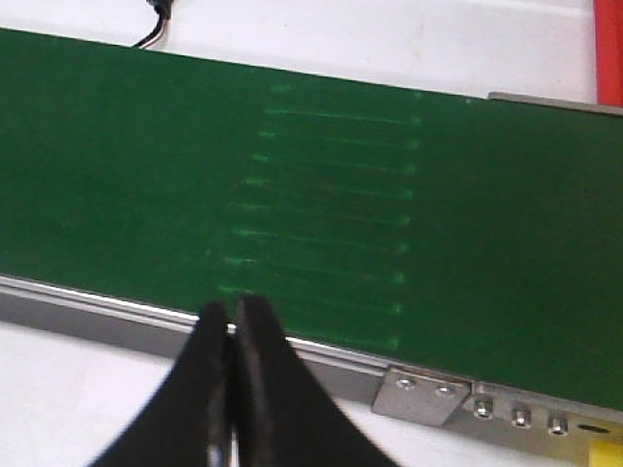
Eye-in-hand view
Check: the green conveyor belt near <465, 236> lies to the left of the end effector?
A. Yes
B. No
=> B
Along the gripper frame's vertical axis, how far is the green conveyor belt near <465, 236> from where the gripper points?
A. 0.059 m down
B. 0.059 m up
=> A
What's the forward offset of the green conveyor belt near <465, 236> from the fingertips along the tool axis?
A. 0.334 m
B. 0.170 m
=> B
